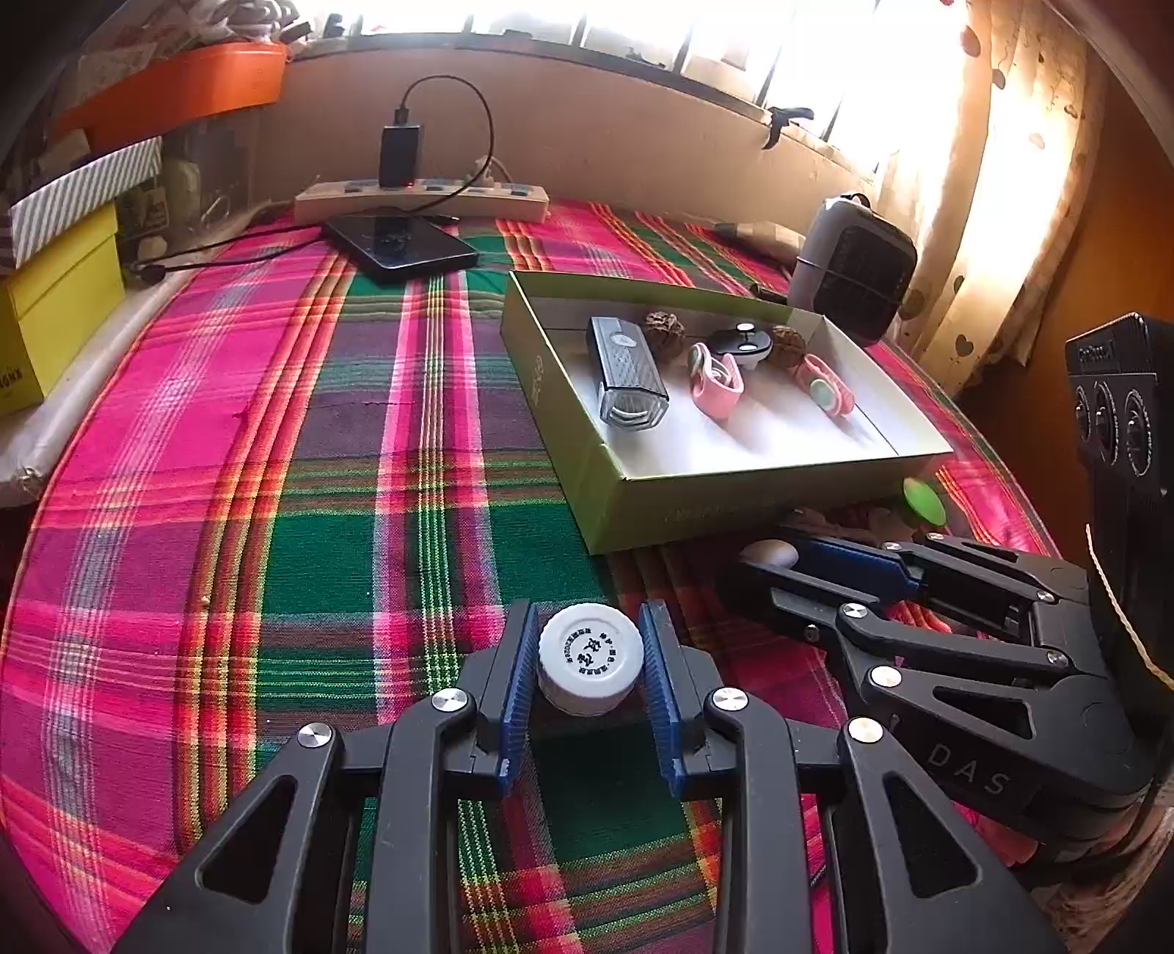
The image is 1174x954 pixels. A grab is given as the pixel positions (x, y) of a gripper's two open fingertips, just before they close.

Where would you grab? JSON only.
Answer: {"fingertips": [[574, 337], [619, 441]]}

